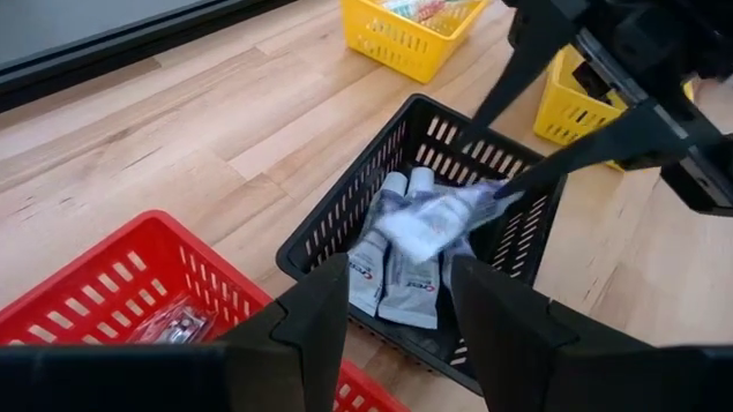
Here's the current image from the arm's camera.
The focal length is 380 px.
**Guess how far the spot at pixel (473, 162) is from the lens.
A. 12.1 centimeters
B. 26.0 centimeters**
B

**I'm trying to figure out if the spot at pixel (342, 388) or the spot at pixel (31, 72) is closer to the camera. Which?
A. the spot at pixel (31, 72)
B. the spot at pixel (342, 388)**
B

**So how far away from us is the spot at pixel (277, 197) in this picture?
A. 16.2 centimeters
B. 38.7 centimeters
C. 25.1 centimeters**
C

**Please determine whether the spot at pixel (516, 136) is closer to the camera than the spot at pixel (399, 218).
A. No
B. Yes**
A

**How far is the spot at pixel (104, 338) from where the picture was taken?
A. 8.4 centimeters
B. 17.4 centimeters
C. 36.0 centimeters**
B

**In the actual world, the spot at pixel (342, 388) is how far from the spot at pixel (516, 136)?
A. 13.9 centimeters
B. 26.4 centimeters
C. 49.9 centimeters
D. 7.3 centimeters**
B

